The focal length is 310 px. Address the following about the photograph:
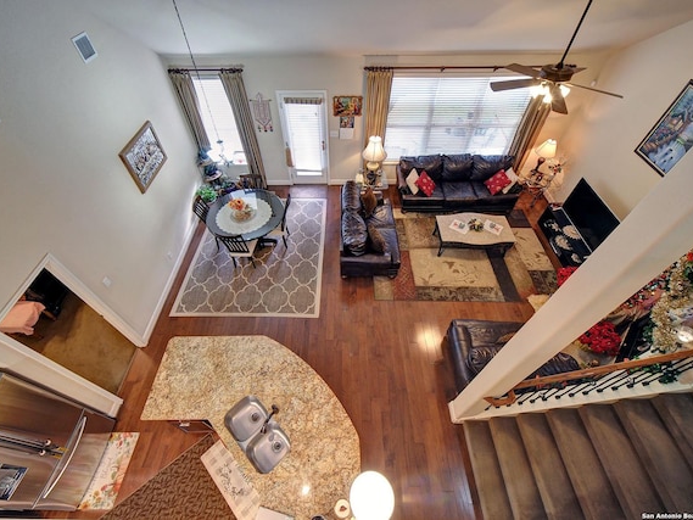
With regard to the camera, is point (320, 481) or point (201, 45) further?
point (201, 45)

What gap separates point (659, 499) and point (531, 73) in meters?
3.77

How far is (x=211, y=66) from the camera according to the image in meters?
5.44

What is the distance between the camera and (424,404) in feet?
12.7

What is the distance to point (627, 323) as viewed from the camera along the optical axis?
12.7ft

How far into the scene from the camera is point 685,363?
2.65 metres

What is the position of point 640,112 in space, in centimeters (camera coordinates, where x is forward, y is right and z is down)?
(460, 450, -225)

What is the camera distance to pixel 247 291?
512 centimetres

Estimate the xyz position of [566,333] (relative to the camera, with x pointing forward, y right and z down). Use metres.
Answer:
(1.91, 1.39, 0.46)

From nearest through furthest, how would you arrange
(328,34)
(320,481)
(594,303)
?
1. (594,303)
2. (320,481)
3. (328,34)

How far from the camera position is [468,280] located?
519 centimetres

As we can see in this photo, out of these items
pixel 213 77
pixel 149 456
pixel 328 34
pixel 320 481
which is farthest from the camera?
pixel 213 77

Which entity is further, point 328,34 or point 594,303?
point 328,34

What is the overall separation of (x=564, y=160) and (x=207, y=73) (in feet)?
23.1

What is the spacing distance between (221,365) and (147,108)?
4.17 meters

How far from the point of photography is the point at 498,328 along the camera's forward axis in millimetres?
4024

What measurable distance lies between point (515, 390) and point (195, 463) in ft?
11.7

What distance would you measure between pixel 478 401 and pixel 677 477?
1.49 m

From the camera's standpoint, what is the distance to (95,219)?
12.0 ft

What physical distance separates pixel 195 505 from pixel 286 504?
70.4 inches

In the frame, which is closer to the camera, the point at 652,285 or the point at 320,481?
the point at 320,481

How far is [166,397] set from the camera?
266 centimetres

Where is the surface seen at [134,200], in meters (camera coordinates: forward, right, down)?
(4.36, -2.89, -0.82)
